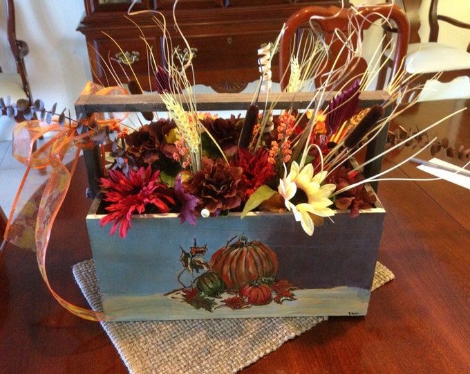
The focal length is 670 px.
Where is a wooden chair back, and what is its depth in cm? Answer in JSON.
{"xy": [344, 23], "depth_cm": 194.5}
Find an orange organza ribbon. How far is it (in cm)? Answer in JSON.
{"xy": [48, 186], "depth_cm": 114.6}
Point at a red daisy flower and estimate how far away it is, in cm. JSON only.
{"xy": [133, 197], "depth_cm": 106.7}
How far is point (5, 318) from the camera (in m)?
1.17
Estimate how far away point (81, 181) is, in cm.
158.5
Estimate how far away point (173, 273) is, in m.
1.12
